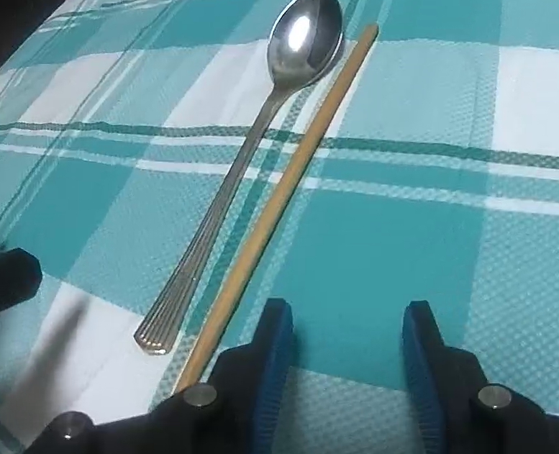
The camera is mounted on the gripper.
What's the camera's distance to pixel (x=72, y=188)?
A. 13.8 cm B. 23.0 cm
B
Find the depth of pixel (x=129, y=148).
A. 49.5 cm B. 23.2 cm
B
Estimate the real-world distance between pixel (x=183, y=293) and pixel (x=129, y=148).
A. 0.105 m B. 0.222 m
A
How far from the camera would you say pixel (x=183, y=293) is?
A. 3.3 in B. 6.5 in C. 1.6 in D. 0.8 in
B
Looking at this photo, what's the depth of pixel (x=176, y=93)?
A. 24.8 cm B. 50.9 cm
A
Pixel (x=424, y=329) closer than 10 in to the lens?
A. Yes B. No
A
